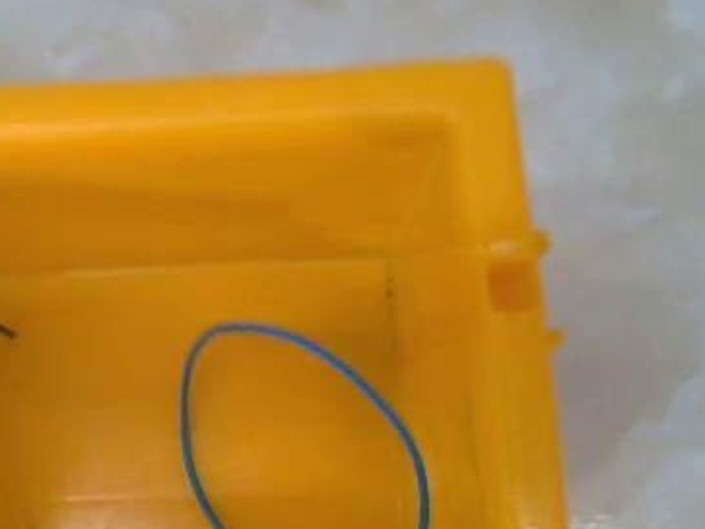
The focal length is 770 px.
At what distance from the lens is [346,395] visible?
0.178 metres

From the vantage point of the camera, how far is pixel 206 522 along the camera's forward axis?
16.9 cm

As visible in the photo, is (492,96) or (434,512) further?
(434,512)

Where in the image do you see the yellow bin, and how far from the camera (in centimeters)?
(125,201), 13.7 centimeters

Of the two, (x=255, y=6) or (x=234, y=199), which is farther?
(x=255, y=6)

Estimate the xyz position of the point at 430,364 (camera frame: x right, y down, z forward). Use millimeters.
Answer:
(14, 19, 145)

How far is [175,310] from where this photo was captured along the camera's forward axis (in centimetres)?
18.0

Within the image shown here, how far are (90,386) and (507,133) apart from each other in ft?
0.369

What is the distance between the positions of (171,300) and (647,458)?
118 millimetres

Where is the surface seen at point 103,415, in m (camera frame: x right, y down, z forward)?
(-0.059, 0.035, 0.173)

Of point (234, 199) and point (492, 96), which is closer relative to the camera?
point (492, 96)

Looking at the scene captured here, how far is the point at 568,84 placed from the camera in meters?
0.205

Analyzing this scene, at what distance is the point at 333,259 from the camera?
7.24 inches

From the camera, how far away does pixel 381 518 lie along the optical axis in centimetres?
17.1

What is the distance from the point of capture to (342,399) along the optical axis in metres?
0.178

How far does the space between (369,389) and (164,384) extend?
0.048m

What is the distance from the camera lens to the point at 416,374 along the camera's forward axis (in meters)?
0.164

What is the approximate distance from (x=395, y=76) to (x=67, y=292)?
103 mm
